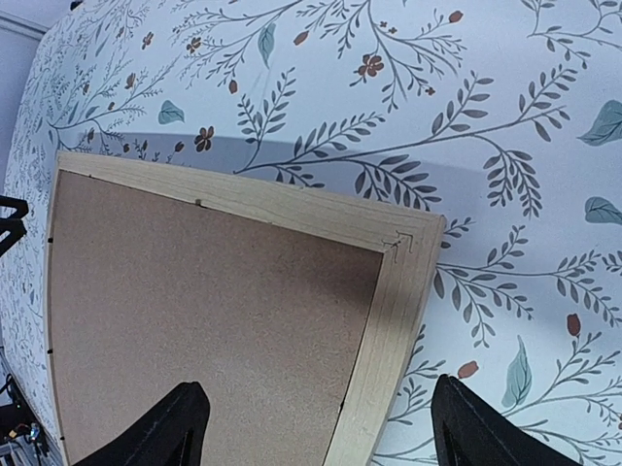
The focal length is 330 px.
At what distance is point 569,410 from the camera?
0.101 meters

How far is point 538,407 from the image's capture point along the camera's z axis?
107 millimetres

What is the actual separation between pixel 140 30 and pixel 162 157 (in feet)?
0.496

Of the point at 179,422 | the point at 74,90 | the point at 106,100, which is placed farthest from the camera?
the point at 74,90

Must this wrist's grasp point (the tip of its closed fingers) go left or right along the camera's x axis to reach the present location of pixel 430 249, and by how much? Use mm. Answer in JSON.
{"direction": "right", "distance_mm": 39}

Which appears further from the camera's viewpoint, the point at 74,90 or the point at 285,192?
the point at 74,90

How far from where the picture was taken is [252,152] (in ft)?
0.573

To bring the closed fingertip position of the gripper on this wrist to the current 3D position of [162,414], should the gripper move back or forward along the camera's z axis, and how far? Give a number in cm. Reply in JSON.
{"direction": "back", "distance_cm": 2.3}

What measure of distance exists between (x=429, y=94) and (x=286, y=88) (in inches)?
2.98

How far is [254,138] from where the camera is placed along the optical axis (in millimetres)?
175

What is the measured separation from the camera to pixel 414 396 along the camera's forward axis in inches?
5.23

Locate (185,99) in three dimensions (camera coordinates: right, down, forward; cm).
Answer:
(-8.7, -9.0, 20.2)

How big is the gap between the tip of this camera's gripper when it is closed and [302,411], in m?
0.051

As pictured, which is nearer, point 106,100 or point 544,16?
point 544,16

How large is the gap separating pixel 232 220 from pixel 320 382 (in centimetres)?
8.3

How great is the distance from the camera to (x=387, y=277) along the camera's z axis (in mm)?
116

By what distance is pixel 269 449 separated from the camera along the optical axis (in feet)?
0.467

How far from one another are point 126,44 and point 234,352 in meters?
0.295

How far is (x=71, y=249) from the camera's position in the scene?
0.235 meters

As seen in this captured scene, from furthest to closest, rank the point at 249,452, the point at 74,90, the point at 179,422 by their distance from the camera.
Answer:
the point at 74,90 > the point at 249,452 > the point at 179,422

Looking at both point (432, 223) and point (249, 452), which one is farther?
point (249, 452)

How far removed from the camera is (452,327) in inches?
5.03

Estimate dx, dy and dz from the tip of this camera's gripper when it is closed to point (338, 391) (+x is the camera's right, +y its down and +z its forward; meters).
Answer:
(0.009, 0.015, 0.034)

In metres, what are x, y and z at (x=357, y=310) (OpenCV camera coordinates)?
(0.017, 0.030, 0.125)

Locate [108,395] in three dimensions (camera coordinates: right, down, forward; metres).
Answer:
(-0.166, 0.133, 0.211)

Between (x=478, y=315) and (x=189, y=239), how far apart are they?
0.144 m

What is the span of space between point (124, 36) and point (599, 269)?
1.317 feet
